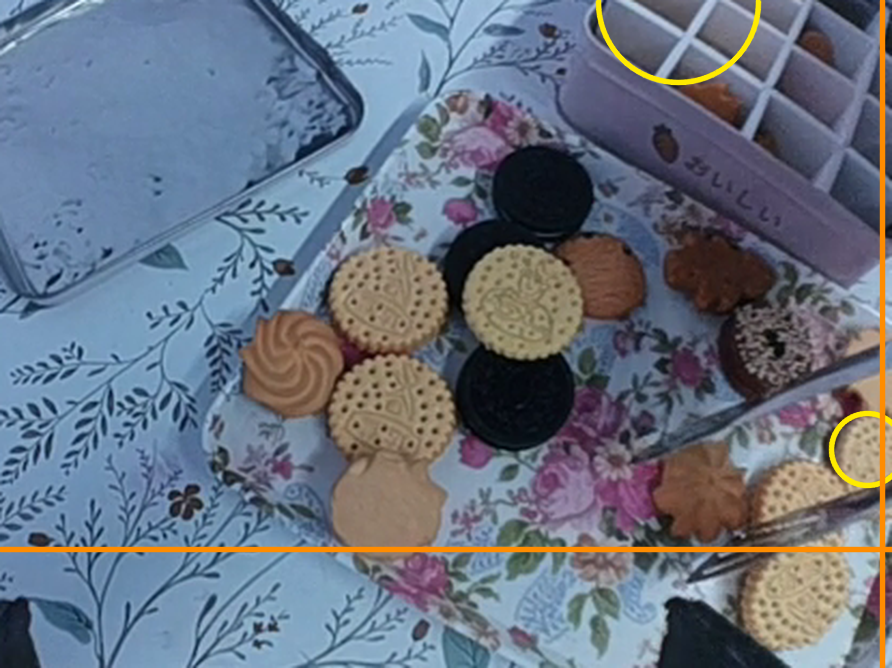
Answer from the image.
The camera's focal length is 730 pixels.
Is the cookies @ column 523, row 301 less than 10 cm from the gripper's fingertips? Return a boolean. False
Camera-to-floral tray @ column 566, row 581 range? Around 25.4 cm.
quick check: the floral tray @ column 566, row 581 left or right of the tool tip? Right.
